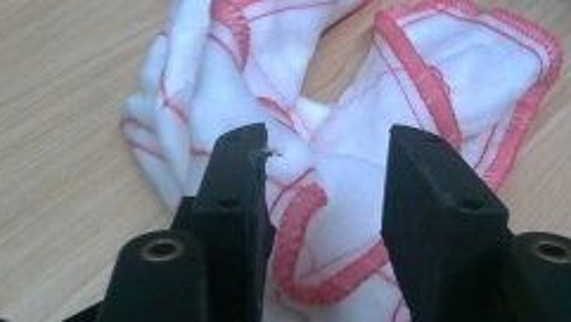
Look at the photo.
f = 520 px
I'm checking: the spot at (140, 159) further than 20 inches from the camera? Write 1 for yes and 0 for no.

0

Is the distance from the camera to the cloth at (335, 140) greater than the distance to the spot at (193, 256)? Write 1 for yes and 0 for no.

1

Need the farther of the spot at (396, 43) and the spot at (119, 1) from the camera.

spot at (119, 1)

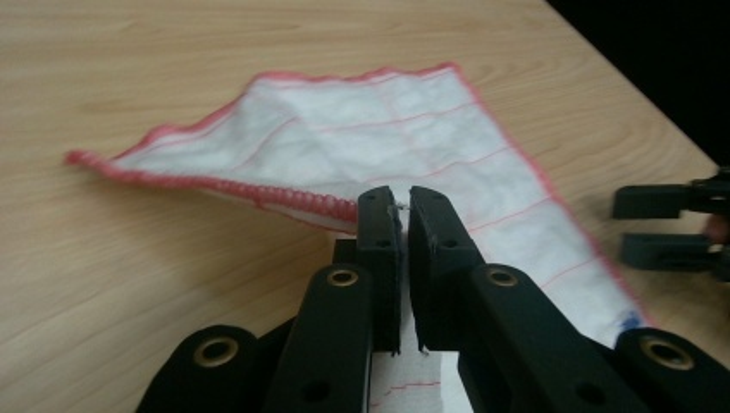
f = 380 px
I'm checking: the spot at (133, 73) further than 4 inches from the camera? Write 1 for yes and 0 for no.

1

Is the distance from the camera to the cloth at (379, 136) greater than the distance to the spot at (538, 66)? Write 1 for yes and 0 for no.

0

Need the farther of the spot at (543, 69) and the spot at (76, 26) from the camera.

spot at (543, 69)

